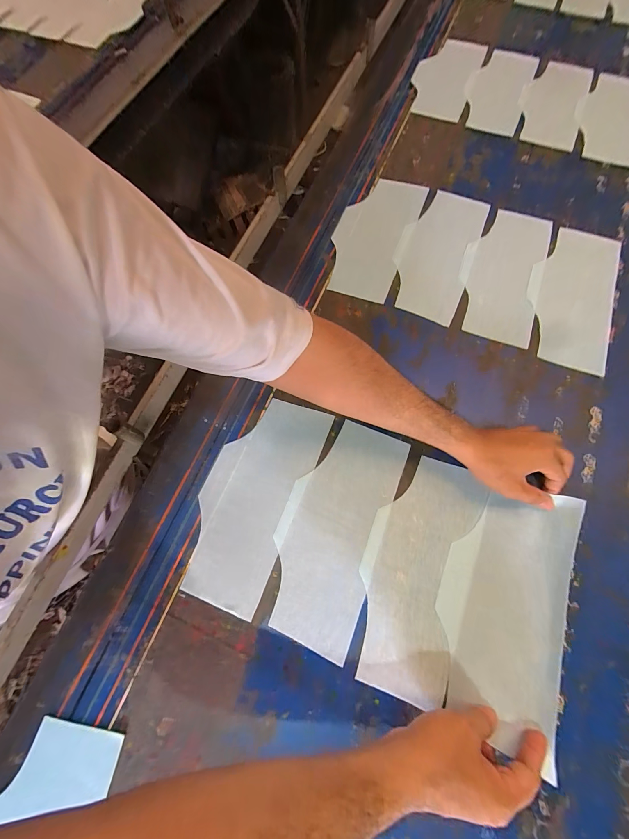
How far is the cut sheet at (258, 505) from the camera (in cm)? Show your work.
Endpoints: (288, 402), (205, 602)
Real size ≈ 30.5 cm
Size in pixels = √((288 - 205)² + (602 - 402)²) = 217 px
Focal length ≈ 310 px
Distance from the camera = focal length · real size / size in pixels = 310 · 30.5 / 217 = 43.6 cm
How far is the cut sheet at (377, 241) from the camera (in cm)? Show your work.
Endpoints: (394, 181), (348, 295)
Real size ≈ 23.3 cm
Size in pixels = √((394 - 348)² + (295 - 181)²) = 123 px
Distance from the camera = focal length · real size / size in pixels = 310 · 23.3 / 123 = 58.7 cm
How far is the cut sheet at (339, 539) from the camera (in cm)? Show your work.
Endpoints: (363, 425), (297, 641)
Real size ≈ 30.8 cm
Size in pixels = √((363 - 297)² + (641 - 425)²) = 226 px
Distance from the camera = focal length · real size / size in pixels = 310 · 30.8 / 226 = 42.2 cm
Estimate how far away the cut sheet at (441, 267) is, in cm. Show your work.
Endpoints: (457, 195), (418, 316)
Real size ≈ 23.1 cm
Size in pixels = √((457 - 418)² + (316 - 195)²) = 127 px
Distance from the camera = focal length · real size / size in pixels = 310 · 23.1 / 127 = 56.4 cm
